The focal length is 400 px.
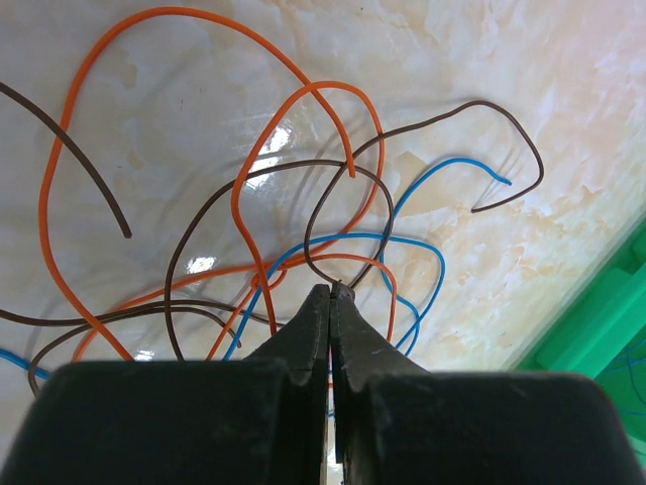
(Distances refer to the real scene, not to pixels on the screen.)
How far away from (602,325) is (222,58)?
320 millimetres

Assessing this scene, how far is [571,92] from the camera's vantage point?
195 mm

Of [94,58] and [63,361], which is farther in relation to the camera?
[63,361]

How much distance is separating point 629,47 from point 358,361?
22.8 centimetres

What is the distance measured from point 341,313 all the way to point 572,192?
203mm

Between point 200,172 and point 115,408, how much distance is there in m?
0.104

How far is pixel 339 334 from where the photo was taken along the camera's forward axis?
0.094 meters

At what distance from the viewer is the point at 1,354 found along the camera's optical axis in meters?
0.124

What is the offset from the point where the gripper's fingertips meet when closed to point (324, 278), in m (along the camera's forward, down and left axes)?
(0.024, -0.004, 0.003)

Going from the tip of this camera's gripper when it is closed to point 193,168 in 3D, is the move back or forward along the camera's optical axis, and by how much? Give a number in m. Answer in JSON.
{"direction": "back", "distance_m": 0.024}

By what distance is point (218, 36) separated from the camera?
0.363 ft

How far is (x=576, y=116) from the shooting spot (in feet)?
0.678

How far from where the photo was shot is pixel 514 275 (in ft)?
0.836

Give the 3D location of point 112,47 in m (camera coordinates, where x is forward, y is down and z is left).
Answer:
(0.100, -0.050, 0.056)

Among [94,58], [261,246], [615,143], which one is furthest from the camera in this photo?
[615,143]

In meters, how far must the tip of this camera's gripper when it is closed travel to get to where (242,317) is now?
0.041

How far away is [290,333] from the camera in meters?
0.095

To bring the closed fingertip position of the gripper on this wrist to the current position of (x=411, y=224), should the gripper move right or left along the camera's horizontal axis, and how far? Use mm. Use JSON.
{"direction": "right", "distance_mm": 38}

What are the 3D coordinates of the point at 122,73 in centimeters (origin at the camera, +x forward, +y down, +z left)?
(10.4, -4.5, 5.5)

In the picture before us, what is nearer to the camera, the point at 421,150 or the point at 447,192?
the point at 421,150

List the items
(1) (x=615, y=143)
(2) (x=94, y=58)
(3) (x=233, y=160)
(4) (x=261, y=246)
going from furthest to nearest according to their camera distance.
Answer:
(1) (x=615, y=143)
(4) (x=261, y=246)
(3) (x=233, y=160)
(2) (x=94, y=58)

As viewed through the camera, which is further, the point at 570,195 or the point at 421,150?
the point at 570,195

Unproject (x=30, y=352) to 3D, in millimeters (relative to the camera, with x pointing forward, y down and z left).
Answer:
(128, 36, 98)

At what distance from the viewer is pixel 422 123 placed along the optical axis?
0.525 feet

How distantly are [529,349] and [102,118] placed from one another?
0.341 metres

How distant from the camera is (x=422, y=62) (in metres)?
0.146

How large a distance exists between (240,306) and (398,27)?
0.119 m
